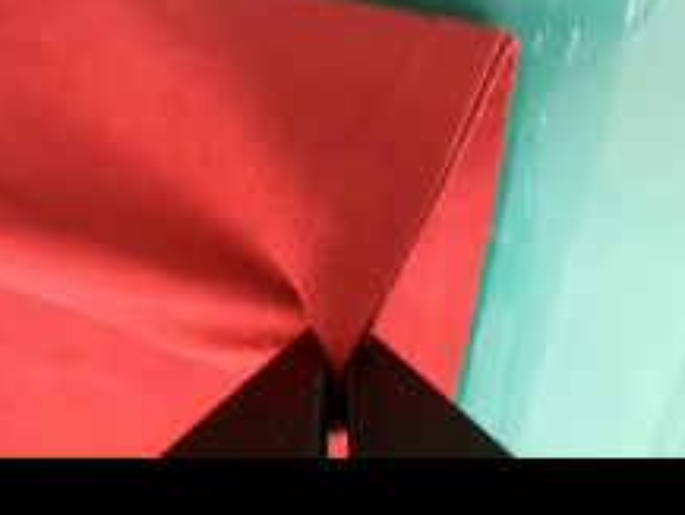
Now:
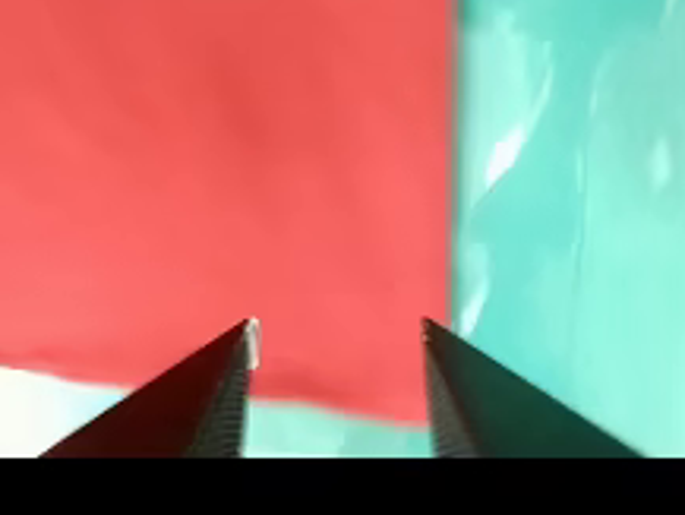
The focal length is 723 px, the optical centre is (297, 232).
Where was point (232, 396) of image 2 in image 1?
on the gripper
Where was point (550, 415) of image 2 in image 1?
on the gripper
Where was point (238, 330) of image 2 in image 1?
on the gripper
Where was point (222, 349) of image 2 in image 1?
on the gripper
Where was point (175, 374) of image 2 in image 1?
on the gripper
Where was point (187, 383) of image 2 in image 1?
on the gripper
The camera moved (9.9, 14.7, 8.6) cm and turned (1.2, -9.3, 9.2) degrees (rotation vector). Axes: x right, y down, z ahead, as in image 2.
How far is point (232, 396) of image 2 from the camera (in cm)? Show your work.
Same point in image 1: it moves with the camera, so can't triangulate
Depth by eye ≈ 14.3 cm
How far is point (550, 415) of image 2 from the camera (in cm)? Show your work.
Same point in image 1: it moves with the camera, so can't triangulate
Depth by eye ≈ 12.0 cm
